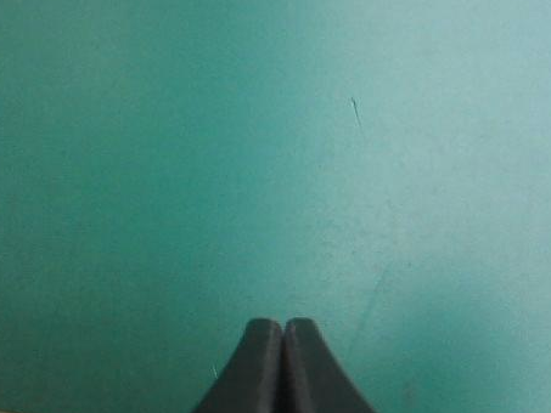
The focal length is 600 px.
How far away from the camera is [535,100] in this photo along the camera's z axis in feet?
0.943

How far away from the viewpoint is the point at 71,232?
1.125ft

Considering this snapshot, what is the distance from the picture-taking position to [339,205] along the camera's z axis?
30.4 cm

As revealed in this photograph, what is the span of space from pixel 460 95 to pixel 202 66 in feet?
0.461

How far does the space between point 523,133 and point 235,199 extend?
146 mm

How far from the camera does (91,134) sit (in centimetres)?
35.0

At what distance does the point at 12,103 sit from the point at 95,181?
79 mm

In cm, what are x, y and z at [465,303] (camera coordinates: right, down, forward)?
(8.8, 4.5, 28.0)

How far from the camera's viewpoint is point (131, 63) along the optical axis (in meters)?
0.351

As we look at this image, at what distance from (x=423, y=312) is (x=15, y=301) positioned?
226 mm

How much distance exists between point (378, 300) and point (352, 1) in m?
0.158

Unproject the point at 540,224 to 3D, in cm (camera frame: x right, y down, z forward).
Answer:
(12.2, 0.8, 27.7)

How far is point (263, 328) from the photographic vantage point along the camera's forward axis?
4.41 inches

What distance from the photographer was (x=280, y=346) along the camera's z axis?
10.4 cm

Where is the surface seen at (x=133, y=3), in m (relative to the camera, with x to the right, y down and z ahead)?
(-0.084, -0.121, 0.358)

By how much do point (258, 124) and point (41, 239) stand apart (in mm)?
142

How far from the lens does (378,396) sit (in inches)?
11.16

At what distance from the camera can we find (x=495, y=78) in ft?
0.964
